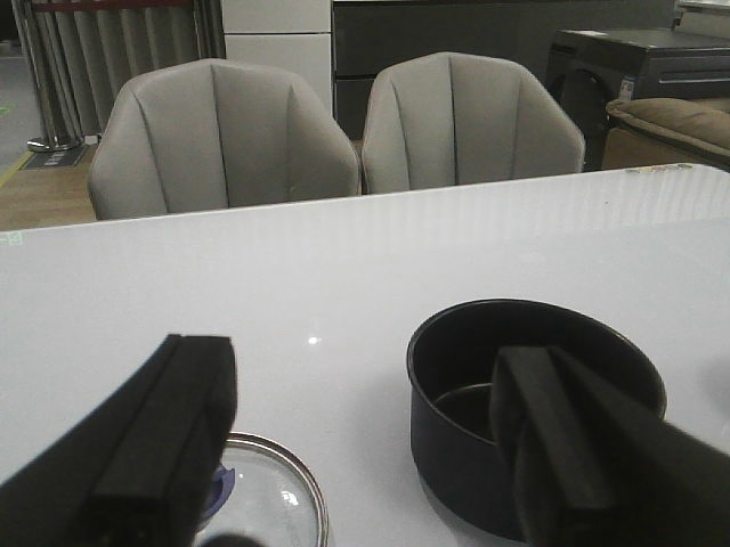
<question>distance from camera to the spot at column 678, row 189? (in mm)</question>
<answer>Roughly 969 millimetres</answer>
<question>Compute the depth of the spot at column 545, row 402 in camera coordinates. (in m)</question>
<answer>Roughly 0.094 metres</answer>
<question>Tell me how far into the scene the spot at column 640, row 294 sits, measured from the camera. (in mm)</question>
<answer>Roughly 662 millimetres</answer>
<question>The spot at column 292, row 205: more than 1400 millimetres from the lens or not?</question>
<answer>No</answer>
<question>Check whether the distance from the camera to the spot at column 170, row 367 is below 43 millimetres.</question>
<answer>No</answer>
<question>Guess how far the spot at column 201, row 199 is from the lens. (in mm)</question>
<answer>Roughly 1108 millimetres</answer>
